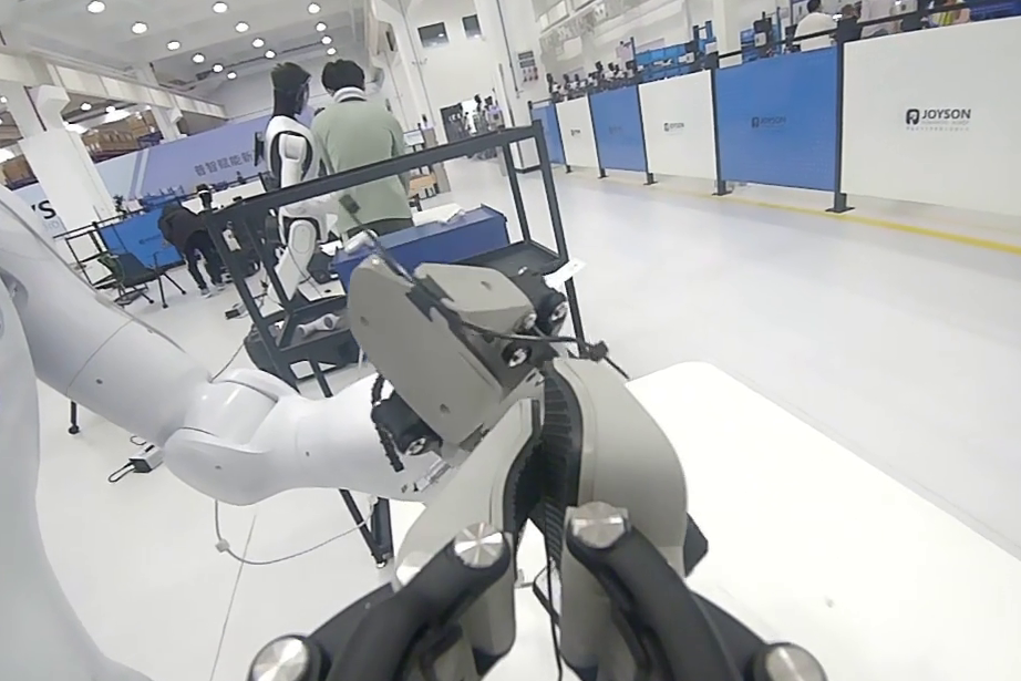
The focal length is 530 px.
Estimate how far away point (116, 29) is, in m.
5.57
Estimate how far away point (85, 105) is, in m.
5.60
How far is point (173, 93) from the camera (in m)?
6.11
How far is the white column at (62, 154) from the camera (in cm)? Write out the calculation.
Physical size ≈ 55.9 cm
Edge pixels: (31, 168), (83, 145)
Apparent size = √((83 - 31)² + (168 - 145)²) = 57 px
Depth = focal length · physical size / apparent size = 530 · 55.9 / 57 = 519.8 cm
